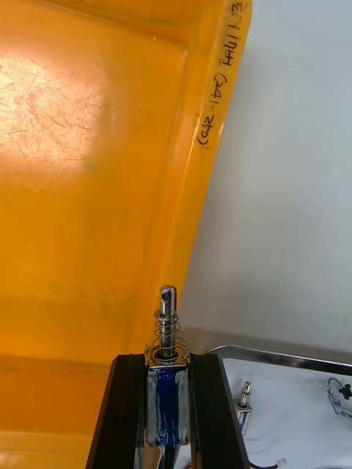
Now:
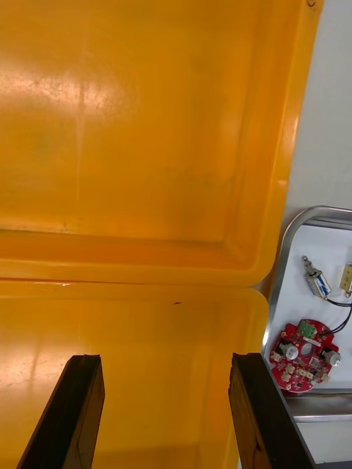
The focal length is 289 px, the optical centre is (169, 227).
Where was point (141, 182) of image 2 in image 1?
[21, 296]
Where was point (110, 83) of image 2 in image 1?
out of view
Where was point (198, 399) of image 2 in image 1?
out of view
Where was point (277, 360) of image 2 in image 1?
out of view
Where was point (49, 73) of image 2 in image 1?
out of view
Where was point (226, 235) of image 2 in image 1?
hidden
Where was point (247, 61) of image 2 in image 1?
[157, 170]
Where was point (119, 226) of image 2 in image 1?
out of view
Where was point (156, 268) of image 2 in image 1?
out of view
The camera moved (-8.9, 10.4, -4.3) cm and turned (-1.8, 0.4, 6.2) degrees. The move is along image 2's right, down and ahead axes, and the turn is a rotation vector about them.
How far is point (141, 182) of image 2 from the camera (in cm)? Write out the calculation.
In image 1: (21, 296)
Lens distortion: small
With the camera's turn undone = (21, 296) rotated by (1.8, -0.4, -6.2) degrees = (27, 302)
Parallax in y = 302 - 182 = 120 px
Pixels from centre = 302 - 227 = 75 px
Depth = (focal length × move down - pixels from centre × move ahead) / parallax = (289 × 10.4 - 75 × (-4.3)) / 120 = (3005.6 - (-322.5)) / 120 = 3328.1 / 120 = 27.7 cm
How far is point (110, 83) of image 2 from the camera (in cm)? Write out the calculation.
In image 1: out of view, so can't triangulate
Estimated depth ≈ 25.1 cm
